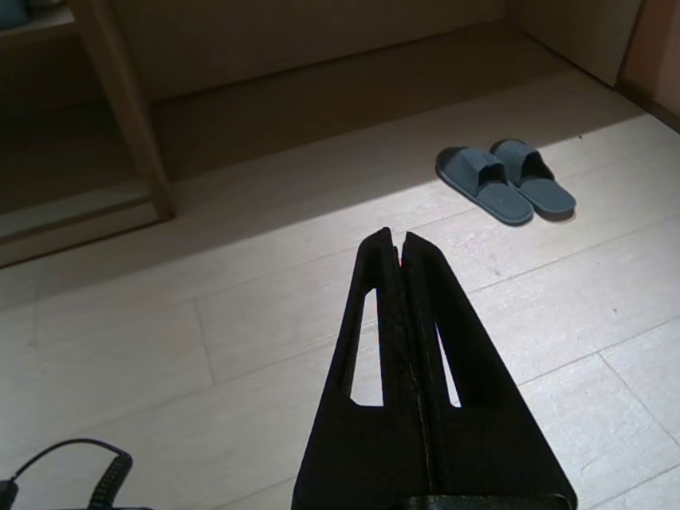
What is the range offset of pixel column 385, row 60 behind pixel column 77, row 63?
Options: 0.24m | 0.69m | 0.15m | 0.41m
0.24m

So which is further, pixel column 226, row 469 or pixel column 222, row 35?
Options: pixel column 222, row 35 | pixel column 226, row 469
pixel column 222, row 35

What is the true 3D distance from pixel column 385, row 60 to pixel column 340, row 71?
Options: 0.29m | 0.07m | 0.14m
0.14m

Give the 3D distance separating pixel column 222, row 35 and pixel column 533, row 84.
Options: 1.29m | 0.86m | 1.94m | 2.92m
0.86m

the depth at pixel column 229, row 92?
Options: 2.47m | 1.50m | 6.70m | 4.07m
1.50m

what depth is pixel column 533, row 84 at
Options: 0.65m | 1.40m | 0.95m
1.40m

Between pixel column 226, row 469 and pixel column 229, row 92, what's the distance?
Options: 1.10m | 4.02m | 2.10m
1.10m

Tell me how far into the scene pixel column 340, row 71 sits, measured from the camera.
Options: 1.07m | 1.53m | 2.20m
1.53m

